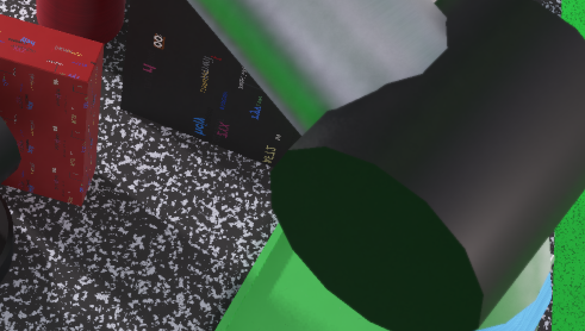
Work out how far the point at (546, 326) is from the camera's viewpoint.
A) 112.4 centimetres B) 51.4 centimetres C) 23.5 centimetres
Answer:
A
Estimate the camera's range to the point at (10, 108).
A) 180.1 centimetres B) 101.0 centimetres
Answer:
B
Does the point at (12, 208) or the point at (354, 26) sit farther from the camera?
A) the point at (354, 26) B) the point at (12, 208)
Answer:
B
Next: the box at pixel (45, 104) or the point at (502, 328), which is closer to the camera?
A) the point at (502, 328) B) the box at pixel (45, 104)
Answer:
A
